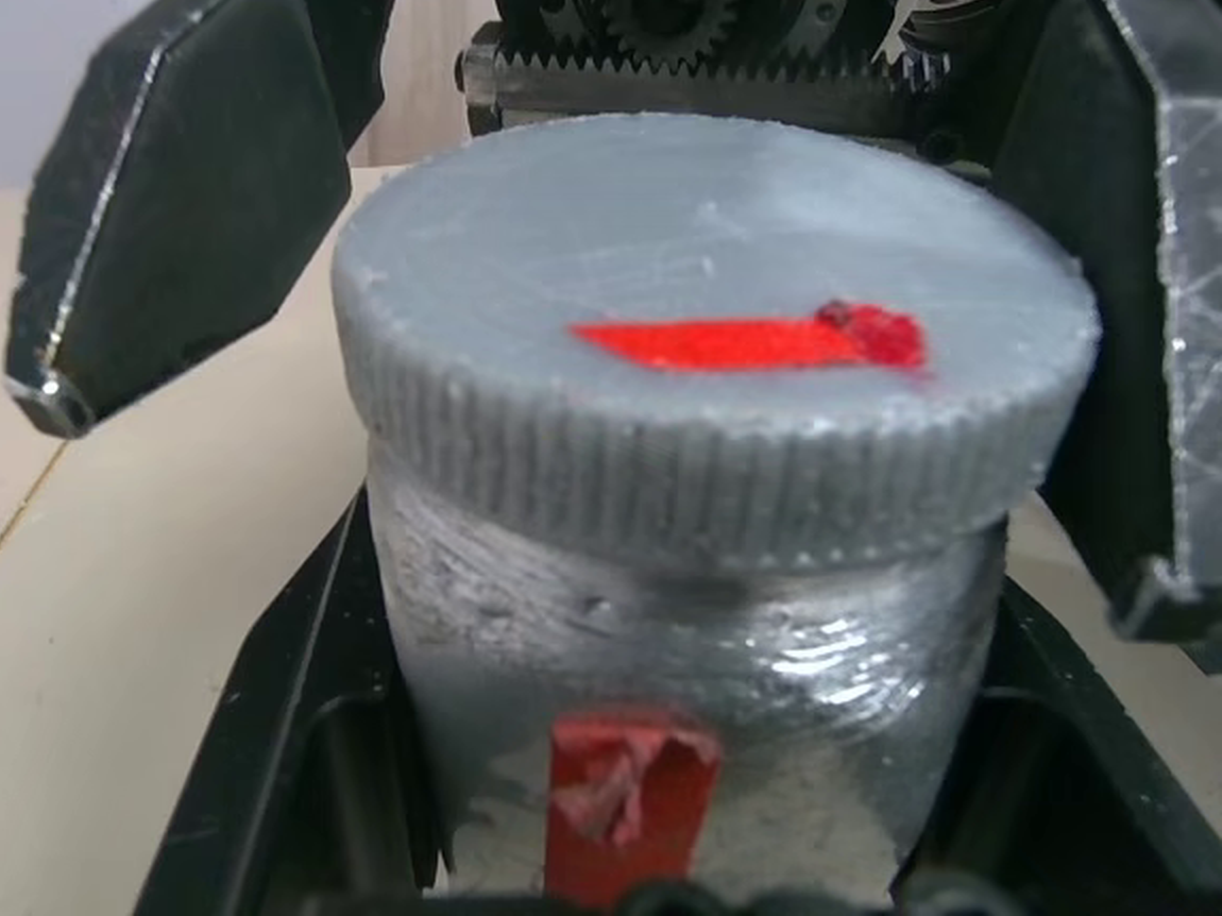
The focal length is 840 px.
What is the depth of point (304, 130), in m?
0.08
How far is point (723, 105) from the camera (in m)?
0.10
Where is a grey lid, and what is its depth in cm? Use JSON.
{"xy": [530, 234], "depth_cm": 5.6}
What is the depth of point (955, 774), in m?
0.07
